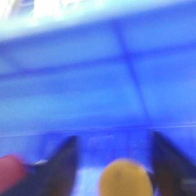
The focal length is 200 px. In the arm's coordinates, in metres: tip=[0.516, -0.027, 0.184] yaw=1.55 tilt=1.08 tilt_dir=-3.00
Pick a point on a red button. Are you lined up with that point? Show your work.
Red button: at (5, 174)
Going straight down, the gripper lands at: (125, 163)
Offset right in the image ≈ -0.094 m
Offset up in the image ≈ 0.003 m
Image right, in the arm's axes = (cos(yaw), sin(yaw)) = (cos(1.55), sin(1.55)) = (0.021, 1.000)
Image up, in the arm's axes = (-sin(yaw), cos(yaw)) = (-1.000, 0.021)
Move = offset right * image right + offset up * image up = -0.094 * (0.021, 1.000) + 0.003 * (-1.000, 0.021) = (-0.005, -0.094) m
New position = tip + move = (0.516, -0.027) + (-0.005, -0.094) = (0.511, -0.121) m
Length of the move = sqrt((-0.005)^2 + (-0.094)^2) = 0.094 m
Lined up (within 0.02 m)? 0.094 >= 0.02, so no
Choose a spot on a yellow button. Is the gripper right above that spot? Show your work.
Yellow button: at (125, 179)
Going straight down, the gripper lands at: (125, 163)
Offset right in the image ≈ -0.001 m
Offset up in the image ≈ -0.011 m
Image right, in the arm's axes = (cos(yaw), sin(yaw)) = (cos(1.55), sin(1.55)) = (0.021, 1.000)
Image up, in the arm's axes = (-sin(yaw), cos(yaw)) = (-1.000, 0.021)
Move = offset right * image right + offset up * image up = -0.001 * (0.021, 1.000) + (-0.011) * (-1.000, 0.021) = (0.011, -0.001) m
New position = tip + move = (0.516, -0.027) + (0.011, -0.001) = (0.527, -0.028) m
Length of the move = sqrt(0.011^2 + (-0.001)^2) = 0.011 m
Lined up (within 0.02 m)? 0.011 < 0.02, so yes
